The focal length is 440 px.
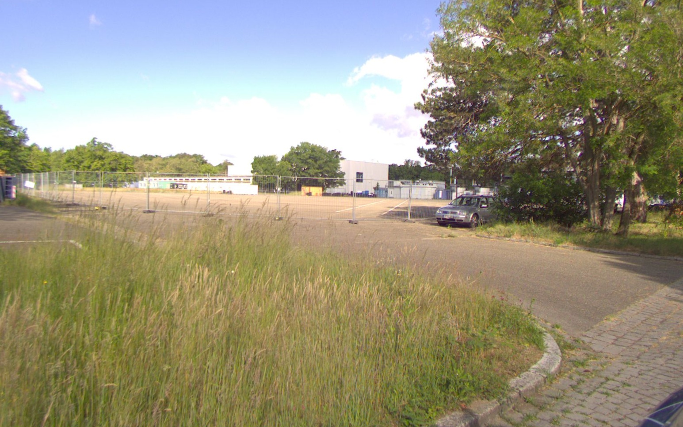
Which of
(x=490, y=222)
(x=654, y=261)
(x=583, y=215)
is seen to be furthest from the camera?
(x=490, y=222)

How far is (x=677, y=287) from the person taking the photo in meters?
8.46

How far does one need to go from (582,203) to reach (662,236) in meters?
2.90

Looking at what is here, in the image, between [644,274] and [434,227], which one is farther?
[434,227]

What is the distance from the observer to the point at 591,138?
16.1 m

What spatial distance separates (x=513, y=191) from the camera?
18022 mm

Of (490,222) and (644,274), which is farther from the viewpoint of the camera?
(490,222)

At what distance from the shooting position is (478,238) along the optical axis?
15387 millimetres

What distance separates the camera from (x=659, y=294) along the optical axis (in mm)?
7759

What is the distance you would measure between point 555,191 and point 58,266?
54.4ft

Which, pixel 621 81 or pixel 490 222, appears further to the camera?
pixel 490 222

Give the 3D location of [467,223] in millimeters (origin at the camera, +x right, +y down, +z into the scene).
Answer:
(5934, 461, 21443)

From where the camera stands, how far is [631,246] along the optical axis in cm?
1350

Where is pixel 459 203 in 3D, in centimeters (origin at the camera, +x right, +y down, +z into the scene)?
(532, -45, 2045)

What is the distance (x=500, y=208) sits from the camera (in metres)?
18.0

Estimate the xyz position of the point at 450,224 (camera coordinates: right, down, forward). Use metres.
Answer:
(4.95, 0.47, 20.63)

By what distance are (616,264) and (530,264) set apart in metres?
2.35

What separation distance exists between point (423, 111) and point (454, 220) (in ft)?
27.1

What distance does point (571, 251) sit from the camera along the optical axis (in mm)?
12660

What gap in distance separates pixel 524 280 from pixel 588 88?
799 centimetres

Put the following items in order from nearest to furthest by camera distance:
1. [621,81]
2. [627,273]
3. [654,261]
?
1. [627,273]
2. [654,261]
3. [621,81]

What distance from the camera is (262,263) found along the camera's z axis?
548 cm

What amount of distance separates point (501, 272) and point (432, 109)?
58.0 ft
